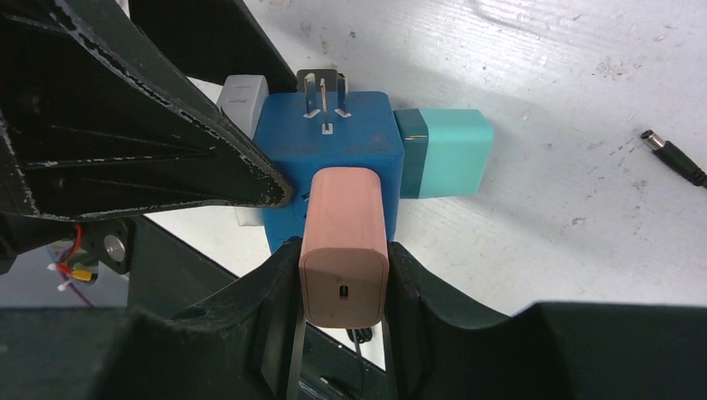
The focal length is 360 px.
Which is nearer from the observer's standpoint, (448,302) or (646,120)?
(448,302)

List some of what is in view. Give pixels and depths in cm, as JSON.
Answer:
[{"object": "pink plug", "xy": [343, 217], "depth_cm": 11.5}, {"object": "teal plug", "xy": [445, 153], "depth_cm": 16.5}, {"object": "black barrel connector", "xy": [671, 157], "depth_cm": 17.4}]

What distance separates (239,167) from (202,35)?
80 millimetres

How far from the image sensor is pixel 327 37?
0.23m

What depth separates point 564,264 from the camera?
21.3 centimetres

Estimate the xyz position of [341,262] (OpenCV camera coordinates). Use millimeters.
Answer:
(-3, 19, 107)

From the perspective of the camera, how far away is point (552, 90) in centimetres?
19.0

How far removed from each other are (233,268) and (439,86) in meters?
0.23

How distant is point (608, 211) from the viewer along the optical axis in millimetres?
196

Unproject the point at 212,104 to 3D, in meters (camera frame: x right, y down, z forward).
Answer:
(-0.042, -0.029, 0.110)

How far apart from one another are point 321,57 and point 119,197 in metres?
0.16

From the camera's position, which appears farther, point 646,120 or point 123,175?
point 646,120

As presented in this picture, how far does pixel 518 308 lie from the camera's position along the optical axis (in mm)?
232

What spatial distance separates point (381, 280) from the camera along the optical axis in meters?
0.11

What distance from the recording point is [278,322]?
89 mm

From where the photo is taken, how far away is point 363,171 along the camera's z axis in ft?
0.44

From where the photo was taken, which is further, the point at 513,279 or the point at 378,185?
the point at 513,279

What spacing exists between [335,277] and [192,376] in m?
0.06
